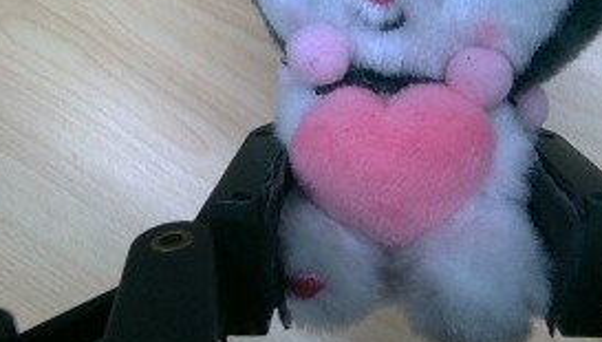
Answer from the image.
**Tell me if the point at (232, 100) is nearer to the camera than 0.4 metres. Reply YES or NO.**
YES.

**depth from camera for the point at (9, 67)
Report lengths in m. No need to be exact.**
0.21

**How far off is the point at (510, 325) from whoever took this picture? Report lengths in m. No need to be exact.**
0.07

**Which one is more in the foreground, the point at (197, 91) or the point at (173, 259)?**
point at (173, 259)

